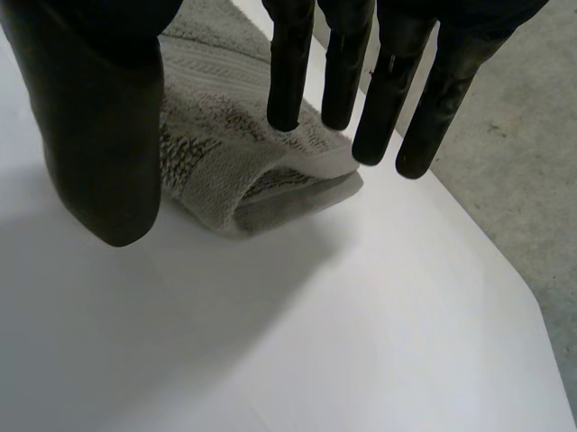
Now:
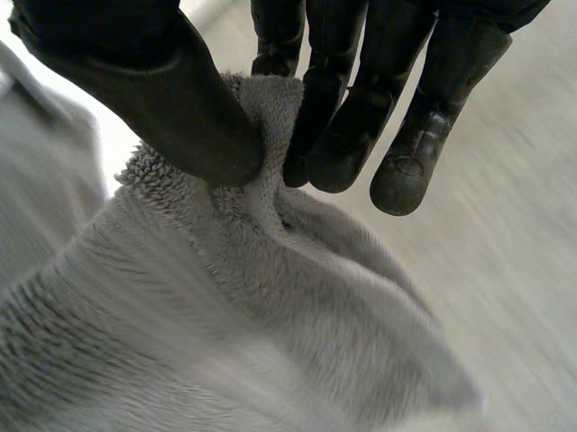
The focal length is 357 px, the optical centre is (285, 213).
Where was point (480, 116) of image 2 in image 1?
out of view
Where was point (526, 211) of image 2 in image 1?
out of view
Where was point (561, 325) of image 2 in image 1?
out of view
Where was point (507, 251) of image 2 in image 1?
out of view
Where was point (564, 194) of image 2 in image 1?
out of view
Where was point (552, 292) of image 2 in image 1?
out of view
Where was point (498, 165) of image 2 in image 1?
out of view
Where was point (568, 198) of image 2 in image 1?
out of view
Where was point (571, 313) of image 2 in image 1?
out of view
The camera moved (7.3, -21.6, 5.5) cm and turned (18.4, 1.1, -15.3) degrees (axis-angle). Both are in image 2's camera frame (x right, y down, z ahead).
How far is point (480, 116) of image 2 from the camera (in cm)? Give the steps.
In image 1: out of view, so can't triangulate
Depth: about 52.9 cm
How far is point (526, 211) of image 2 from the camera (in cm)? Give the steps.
In image 1: out of view, so can't triangulate
Depth: about 48.0 cm
